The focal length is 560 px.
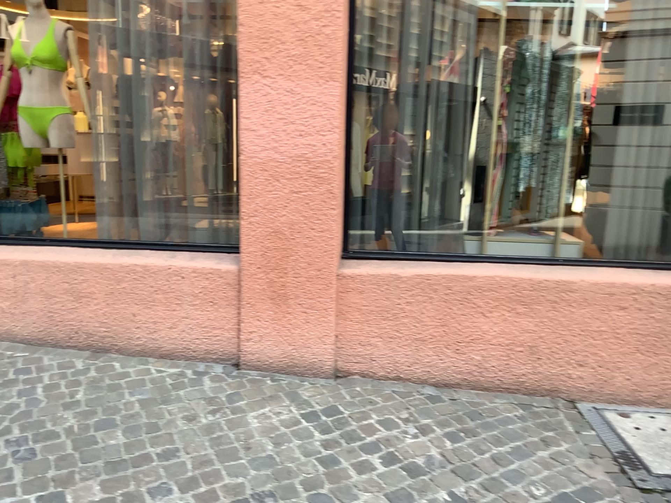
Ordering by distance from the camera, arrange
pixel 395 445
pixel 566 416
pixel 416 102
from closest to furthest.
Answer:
pixel 395 445
pixel 566 416
pixel 416 102

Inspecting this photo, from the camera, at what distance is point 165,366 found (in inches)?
114

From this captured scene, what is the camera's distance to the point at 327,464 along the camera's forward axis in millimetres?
2197

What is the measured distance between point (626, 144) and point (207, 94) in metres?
2.35

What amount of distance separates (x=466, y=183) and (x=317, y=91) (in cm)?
112

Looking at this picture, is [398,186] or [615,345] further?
[398,186]

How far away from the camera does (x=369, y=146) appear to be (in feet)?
10.3

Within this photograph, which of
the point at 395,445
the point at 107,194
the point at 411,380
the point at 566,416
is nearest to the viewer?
the point at 395,445

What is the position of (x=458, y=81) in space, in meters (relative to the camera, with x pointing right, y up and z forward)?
(0.72, 0.95, 3.11)

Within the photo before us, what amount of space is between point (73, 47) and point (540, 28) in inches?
107

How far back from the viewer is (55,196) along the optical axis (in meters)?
3.91

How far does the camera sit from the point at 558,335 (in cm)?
283

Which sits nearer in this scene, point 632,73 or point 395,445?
point 395,445

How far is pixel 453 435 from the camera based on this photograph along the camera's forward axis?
8.02 feet

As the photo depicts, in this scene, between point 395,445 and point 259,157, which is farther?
point 259,157

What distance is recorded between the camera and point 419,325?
9.44 ft

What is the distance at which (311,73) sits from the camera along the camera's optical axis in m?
2.64

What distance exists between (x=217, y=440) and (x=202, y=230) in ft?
4.64

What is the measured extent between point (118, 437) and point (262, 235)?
1124mm

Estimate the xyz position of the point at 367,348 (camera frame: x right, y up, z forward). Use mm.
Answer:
(194, -507, 2916)

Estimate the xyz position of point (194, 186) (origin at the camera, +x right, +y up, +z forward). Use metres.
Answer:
(-0.81, 0.39, 3.30)

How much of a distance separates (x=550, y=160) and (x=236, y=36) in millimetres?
1965

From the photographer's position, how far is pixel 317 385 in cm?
281
